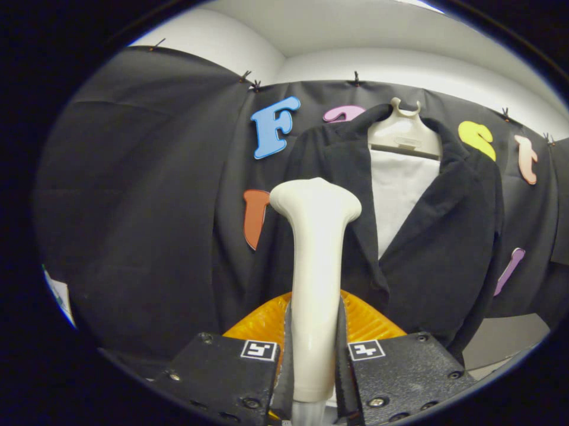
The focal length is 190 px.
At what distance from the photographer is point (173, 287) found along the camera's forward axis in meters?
0.673

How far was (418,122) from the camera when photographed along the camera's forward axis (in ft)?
0.798

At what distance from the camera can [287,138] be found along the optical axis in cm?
79.3

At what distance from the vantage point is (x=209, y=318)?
81.2 centimetres

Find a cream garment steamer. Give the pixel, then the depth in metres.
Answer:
(316, 261), 0.119 metres

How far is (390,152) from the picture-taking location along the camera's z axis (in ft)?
0.837

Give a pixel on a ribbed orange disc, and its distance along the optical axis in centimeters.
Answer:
(366, 323), 8.3 centimeters

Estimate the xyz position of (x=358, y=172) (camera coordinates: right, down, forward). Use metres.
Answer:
(0.103, -0.067, 0.252)

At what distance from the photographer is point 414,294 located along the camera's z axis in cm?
19.9

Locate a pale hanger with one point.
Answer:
(403, 133)

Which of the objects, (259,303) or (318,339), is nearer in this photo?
(318,339)

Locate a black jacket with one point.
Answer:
[437,236]

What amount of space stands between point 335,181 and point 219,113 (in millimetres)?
822

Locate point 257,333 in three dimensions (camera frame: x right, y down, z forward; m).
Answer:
(-0.018, 0.074, 0.082)

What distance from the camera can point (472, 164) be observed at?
0.582 feet

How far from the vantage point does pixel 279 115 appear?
830 millimetres

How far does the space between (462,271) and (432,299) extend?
66 millimetres

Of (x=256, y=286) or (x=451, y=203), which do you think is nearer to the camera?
(x=451, y=203)

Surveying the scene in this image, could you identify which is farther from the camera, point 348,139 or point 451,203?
point 348,139

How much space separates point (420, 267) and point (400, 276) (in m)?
0.032

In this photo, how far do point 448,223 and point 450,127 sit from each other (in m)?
0.660
